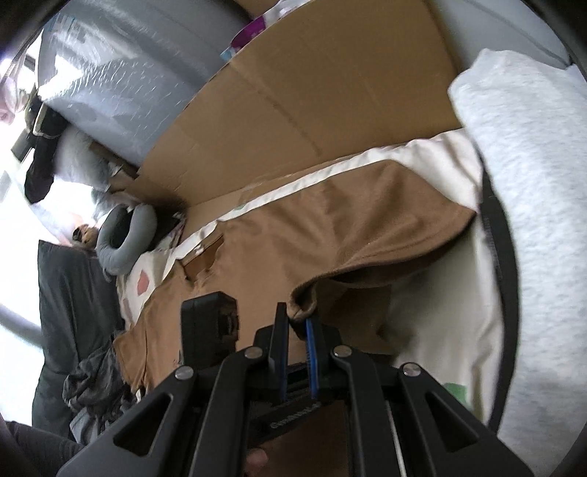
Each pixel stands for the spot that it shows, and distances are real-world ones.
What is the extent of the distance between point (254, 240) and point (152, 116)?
427mm

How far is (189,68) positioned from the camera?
299mm

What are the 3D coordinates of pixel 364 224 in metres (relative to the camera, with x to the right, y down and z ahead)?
(0.064, -0.021, 0.196)

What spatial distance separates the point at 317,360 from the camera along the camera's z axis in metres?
0.077

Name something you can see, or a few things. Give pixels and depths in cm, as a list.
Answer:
- cream sheet (433, 323): 15.3 cm

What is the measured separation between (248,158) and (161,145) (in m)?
0.237

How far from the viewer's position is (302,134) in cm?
31.3

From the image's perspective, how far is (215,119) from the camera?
32.1 centimetres

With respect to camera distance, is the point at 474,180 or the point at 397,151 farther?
the point at 397,151

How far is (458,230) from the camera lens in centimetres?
14.7

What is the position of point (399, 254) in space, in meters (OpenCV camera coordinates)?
(0.071, 0.004, 0.141)

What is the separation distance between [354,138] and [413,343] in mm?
274

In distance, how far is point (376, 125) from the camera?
25.7 centimetres

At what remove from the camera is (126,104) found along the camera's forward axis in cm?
35.3

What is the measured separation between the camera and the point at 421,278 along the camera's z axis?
172mm

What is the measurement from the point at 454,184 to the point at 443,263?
8.1cm

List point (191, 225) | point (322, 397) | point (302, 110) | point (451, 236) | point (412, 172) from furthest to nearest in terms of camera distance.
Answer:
point (191, 225) > point (302, 110) > point (412, 172) > point (451, 236) > point (322, 397)

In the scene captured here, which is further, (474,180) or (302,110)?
(302,110)
